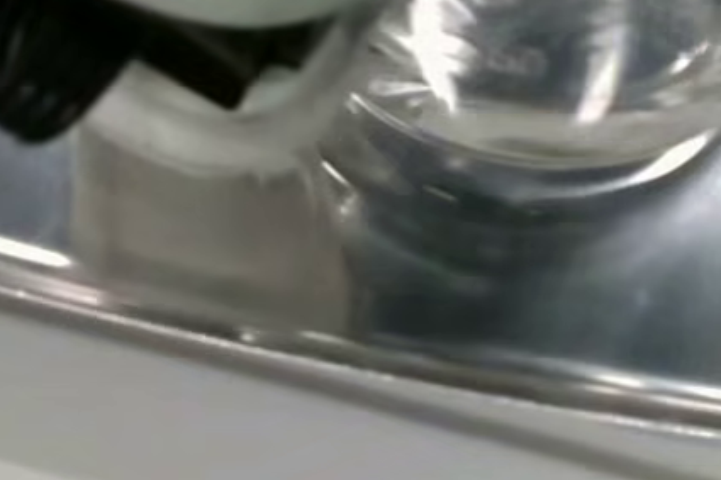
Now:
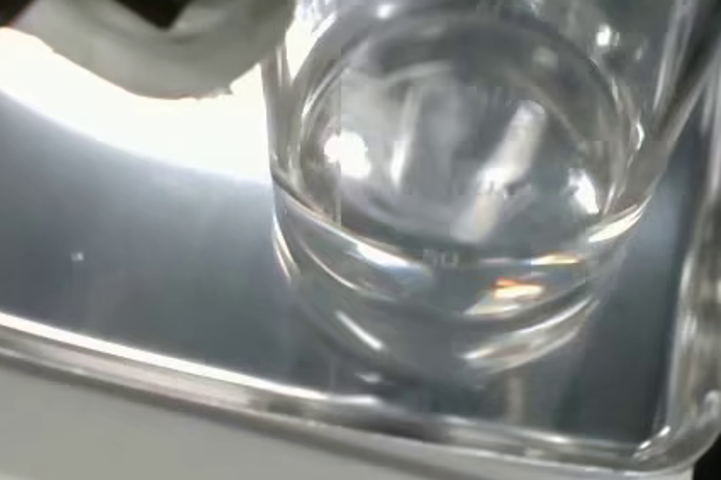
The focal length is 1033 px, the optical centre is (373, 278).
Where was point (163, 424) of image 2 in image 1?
[157, 374]
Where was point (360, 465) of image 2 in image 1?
[431, 431]
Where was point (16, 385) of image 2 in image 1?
out of view
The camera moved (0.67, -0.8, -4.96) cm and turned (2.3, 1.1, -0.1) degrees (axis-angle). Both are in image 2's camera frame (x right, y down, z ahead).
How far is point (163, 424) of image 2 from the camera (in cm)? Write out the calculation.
Match in image 1: (157, 374)
Lens distortion: small
Without the rotation = (157, 374) rotated by (-2.3, -1.1, 0.1) degrees = (135, 416)
Disparity in x = 135 - 163 = -28 px
Pixels from centre = 135 - 373 = -238 px
Depth = (focal length · move right - pixels from centre · move ahead) / disparity = (1033 · 0.67 - (-238) · (-4.96)) / (-28) = (692.11 - 1180.48) / (-28) = -488.37 / (-28) = 17.4 cm
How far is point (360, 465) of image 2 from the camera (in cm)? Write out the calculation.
Match in image 1: (431, 431)
Lens distortion: small
Without the rotation = (431, 431) rotated by (-2.3, -1.1, 0.1) degrees = (411, 474)
Disparity in x = 411 - 360 = 51 px
Pixels from centre = 411 - 373 = 38 px
Depth = (focal length · move right - pixels from centre · move ahead) / disparity = (1033 · 0.67 - 38 · (-4.96)) / 51 = (692.11 - (-188.48)) / 51 = 880.59 / 51 = 17.3 cm
